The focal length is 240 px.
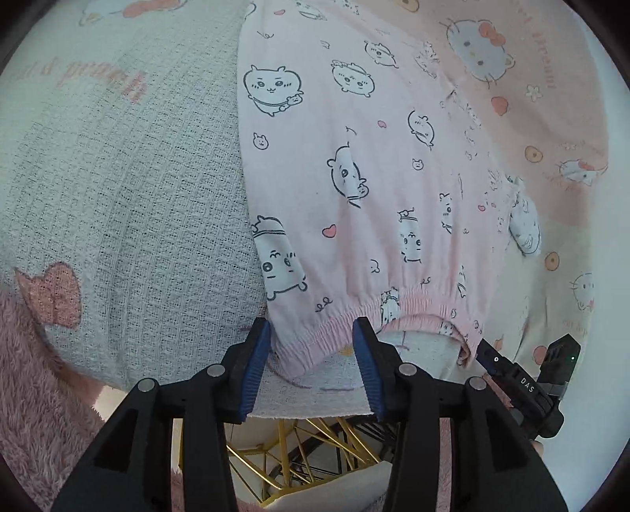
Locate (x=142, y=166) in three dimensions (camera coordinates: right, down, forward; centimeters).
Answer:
(-8.5, -4.8, 9.3)

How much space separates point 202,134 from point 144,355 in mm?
121

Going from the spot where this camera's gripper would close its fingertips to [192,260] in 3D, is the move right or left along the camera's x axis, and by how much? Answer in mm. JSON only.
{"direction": "left", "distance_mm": 59}

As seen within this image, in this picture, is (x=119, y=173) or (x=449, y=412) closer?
(x=449, y=412)

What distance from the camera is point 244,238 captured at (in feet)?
0.408

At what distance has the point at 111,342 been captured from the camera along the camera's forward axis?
3.46 inches

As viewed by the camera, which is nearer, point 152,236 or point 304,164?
point 152,236

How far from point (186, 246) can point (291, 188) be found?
66mm

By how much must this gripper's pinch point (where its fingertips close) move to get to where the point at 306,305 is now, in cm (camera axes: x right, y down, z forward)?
(-0.3, -1.0, 0.9)

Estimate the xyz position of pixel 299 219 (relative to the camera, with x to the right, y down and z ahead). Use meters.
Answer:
(-0.007, -0.024, 0.137)

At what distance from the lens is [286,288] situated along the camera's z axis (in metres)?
0.134

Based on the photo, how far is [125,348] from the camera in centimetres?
9.2

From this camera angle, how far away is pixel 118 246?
9.0 cm

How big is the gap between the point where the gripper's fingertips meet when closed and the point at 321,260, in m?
0.040

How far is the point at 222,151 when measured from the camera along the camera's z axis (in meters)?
0.115

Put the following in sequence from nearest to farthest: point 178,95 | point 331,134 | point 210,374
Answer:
point 210,374
point 178,95
point 331,134

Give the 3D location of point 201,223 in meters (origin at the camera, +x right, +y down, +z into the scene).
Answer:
(-0.055, -0.020, 0.113)

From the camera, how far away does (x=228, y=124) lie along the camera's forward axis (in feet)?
0.378

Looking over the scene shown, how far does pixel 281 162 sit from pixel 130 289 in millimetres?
107

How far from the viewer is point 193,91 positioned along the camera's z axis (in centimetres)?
10.2

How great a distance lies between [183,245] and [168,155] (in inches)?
1.90

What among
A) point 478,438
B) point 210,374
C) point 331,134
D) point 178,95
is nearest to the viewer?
point 478,438

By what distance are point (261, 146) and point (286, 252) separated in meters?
0.063

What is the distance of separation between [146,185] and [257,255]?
0.234 feet

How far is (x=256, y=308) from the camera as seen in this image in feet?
0.425

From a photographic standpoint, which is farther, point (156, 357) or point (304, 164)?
point (304, 164)
